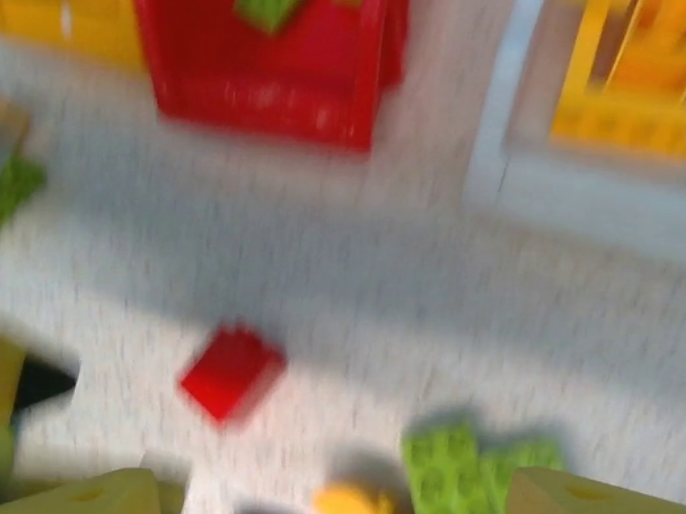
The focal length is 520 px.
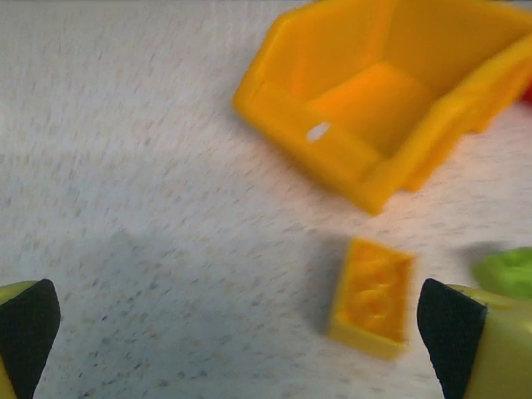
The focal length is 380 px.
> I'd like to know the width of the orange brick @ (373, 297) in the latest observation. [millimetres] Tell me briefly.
Edge to edge, the orange brick @ (373, 297) in the latest observation spans 32 mm.
